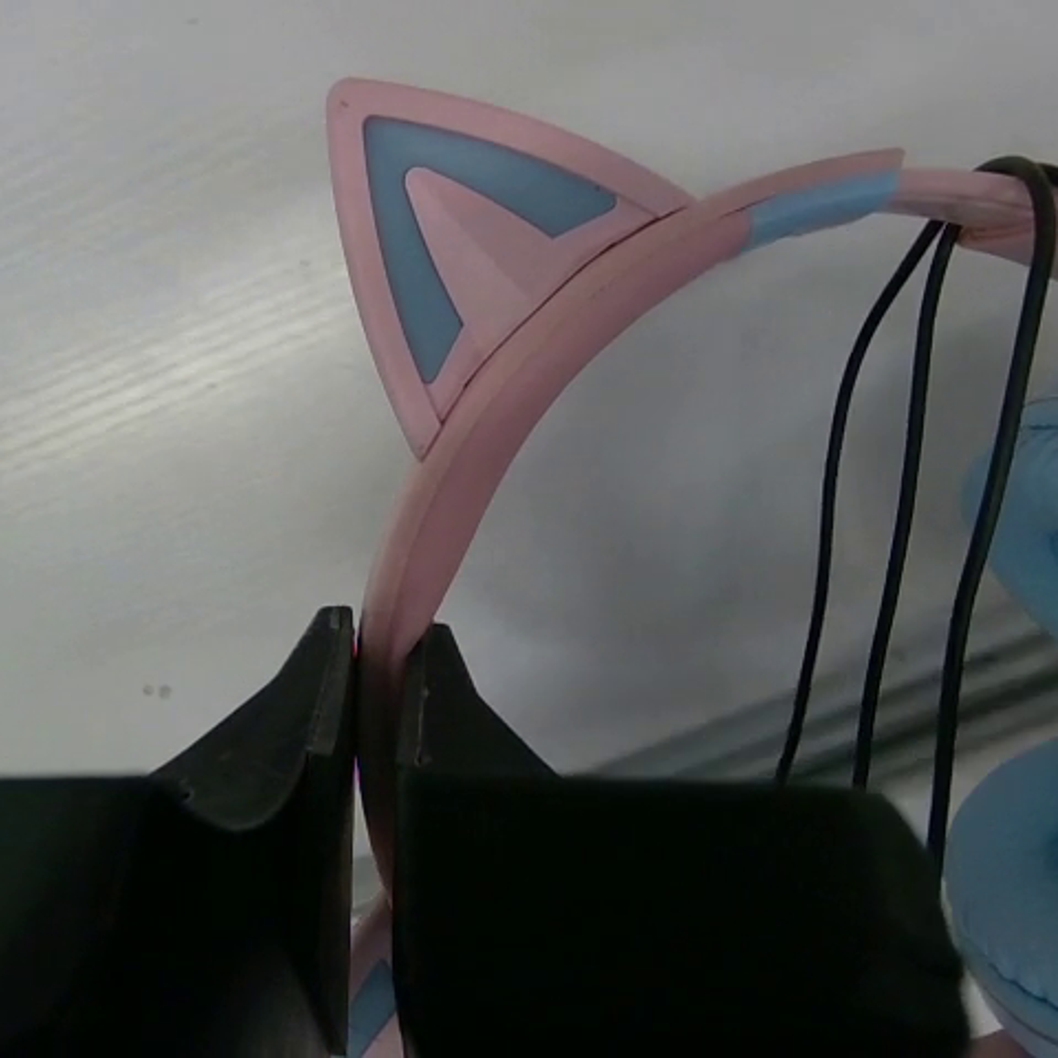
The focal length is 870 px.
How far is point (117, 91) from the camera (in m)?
0.241
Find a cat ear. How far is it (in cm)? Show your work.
Position in the image: (474, 208)
Endpoints: (333, 92), (536, 307)
Span in the image = sqrt((536 - 333)^2 + (307 - 92)^2) = 296 px
Real span ≈ 4.0 cm
Distance = focal length * real span / span in the image = 870 * 4.0 / 296 = 11.8 cm
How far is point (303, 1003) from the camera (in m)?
0.072
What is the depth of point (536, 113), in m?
0.244
